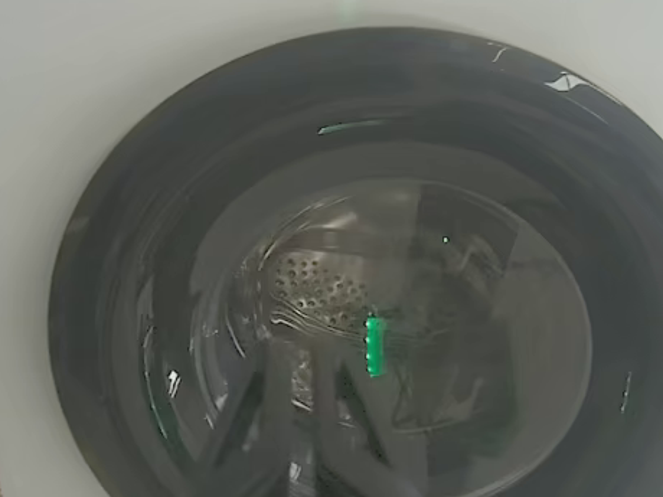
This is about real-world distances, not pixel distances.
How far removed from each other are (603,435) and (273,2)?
1.198 ft

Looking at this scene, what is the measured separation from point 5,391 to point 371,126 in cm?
36.5

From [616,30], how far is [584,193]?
95 millimetres

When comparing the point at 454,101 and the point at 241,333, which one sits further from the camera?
the point at 241,333

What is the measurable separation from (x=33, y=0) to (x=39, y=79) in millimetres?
48

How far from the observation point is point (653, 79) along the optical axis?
1.307ft

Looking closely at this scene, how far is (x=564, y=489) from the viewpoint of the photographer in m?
0.521

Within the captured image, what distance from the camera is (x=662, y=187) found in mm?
403

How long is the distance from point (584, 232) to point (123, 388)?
12.99 inches

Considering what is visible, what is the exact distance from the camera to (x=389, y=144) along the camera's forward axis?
430 millimetres

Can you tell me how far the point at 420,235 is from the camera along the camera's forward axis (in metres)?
0.497

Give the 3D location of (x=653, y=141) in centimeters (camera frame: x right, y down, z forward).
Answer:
(17.9, -5.9, 39.4)

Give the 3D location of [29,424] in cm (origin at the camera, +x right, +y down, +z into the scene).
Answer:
(-24.4, 14.3, 57.3)

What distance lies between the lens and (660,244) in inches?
16.71

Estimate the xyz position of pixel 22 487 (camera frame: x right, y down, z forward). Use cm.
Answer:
(-26.6, 20.8, 61.1)

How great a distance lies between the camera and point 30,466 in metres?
0.596

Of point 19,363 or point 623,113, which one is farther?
point 19,363

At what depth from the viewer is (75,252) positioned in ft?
1.476

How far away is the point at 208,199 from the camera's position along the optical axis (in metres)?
0.444

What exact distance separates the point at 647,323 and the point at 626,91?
0.500 ft
